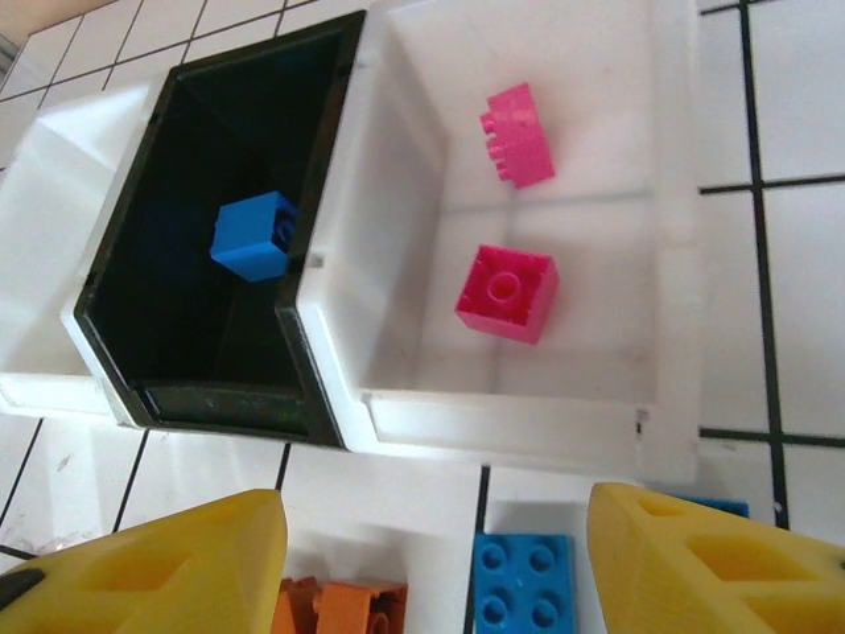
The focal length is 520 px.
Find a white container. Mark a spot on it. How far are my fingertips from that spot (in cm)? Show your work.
Where the fingertips would meet: pixel (433, 515), depth ≈ 9.3 cm
White container: pixel (441, 406), depth ≈ 17.7 cm
Ahead = object depth - fingertip depth = 17.7 - 9.3 = 8.4 cm
Right of the fingertips ≈ 0.5 cm
Down from the fingertips ≈ -0.6 cm
Total distance = √(ahead² + right² + down²) = √(8.4² + 0.5² + (-0.6)²) = 8.4 cm
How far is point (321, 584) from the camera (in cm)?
21.9
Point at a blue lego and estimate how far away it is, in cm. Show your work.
Pixel: (523, 573)
Edges: (474, 583), (573, 583)
Apparent size = 573 - 474 = 99 px
Real size ≈ 3.3 cm
Distance = focal length · real size / apparent size = 520 · 3.3 / 99 = 17.3 cm
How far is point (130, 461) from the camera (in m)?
0.290
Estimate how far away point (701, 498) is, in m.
0.162
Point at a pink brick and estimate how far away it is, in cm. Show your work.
Pixel: (511, 284)
Edges: (467, 280), (551, 304)
Apparent size = √((551 - 467)² + (304 - 280)²) = 87 px
Real size ≈ 3.5 cm
Distance = focal length · real size / apparent size = 520 · 3.5 / 87 = 20.9 cm
